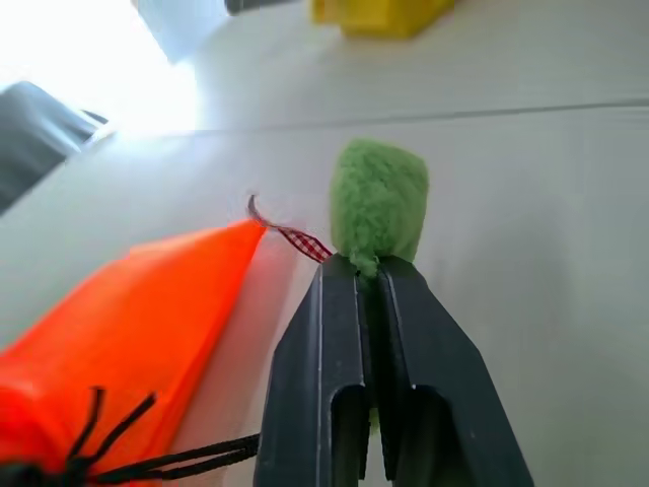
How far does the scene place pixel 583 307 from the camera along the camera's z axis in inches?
5.19

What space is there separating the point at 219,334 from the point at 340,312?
0.430 ft

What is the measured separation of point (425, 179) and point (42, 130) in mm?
1122

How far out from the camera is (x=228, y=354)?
191 millimetres

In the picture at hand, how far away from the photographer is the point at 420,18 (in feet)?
1.095

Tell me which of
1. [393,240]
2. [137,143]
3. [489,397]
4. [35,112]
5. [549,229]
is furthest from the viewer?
[35,112]

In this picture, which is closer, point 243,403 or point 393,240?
point 393,240

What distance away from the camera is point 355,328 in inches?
2.56

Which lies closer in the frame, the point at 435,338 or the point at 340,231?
the point at 435,338

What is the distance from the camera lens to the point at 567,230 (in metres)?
0.153

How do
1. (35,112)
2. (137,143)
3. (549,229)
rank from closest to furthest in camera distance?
(549,229), (137,143), (35,112)

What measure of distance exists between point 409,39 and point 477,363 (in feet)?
1.110

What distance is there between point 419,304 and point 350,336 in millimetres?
15

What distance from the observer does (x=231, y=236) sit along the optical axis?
0.206 m

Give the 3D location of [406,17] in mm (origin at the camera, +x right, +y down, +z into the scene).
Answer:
(71, -185, 325)

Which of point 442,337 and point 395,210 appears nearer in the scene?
point 442,337

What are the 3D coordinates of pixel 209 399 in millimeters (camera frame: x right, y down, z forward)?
(-49, 70, 178)

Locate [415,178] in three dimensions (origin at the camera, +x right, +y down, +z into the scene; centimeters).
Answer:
(2.3, -1.6, 9.6)

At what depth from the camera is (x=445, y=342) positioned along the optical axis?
0.210 feet

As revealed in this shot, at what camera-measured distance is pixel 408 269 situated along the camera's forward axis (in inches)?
3.23

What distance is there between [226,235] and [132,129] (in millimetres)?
435

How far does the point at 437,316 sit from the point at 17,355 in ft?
0.646

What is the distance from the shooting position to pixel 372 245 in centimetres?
8.7
